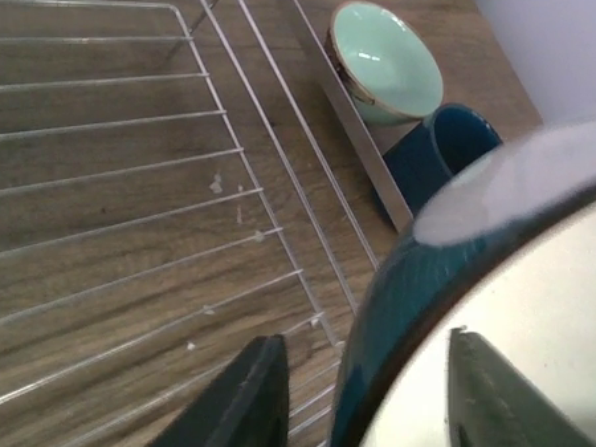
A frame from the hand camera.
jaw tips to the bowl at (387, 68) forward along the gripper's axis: 40.3 cm
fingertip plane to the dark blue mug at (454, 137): 32.4 cm
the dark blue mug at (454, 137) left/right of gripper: Right
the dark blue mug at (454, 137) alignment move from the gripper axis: Right 7.3 cm / down 7.8 cm
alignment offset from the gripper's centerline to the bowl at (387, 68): Right 2.0 cm / down 4.0 cm
